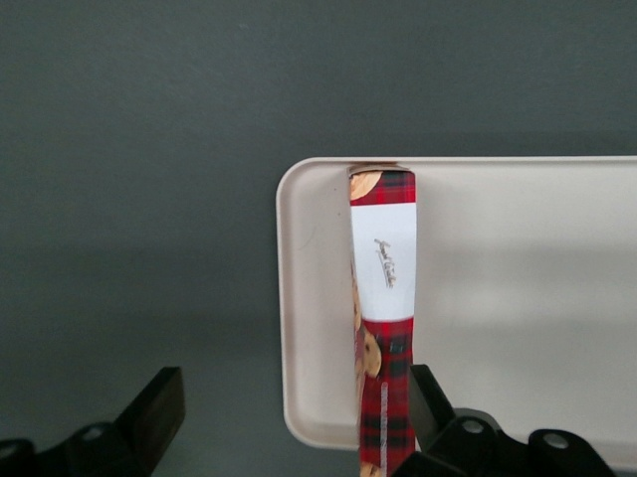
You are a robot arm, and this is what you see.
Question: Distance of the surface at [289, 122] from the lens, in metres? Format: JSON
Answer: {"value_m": 0.296}

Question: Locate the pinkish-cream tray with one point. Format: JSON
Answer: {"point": [518, 288]}

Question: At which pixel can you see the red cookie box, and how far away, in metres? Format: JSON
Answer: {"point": [383, 297], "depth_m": 0.222}

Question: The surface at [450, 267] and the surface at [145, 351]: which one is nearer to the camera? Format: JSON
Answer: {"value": "surface at [450, 267]"}

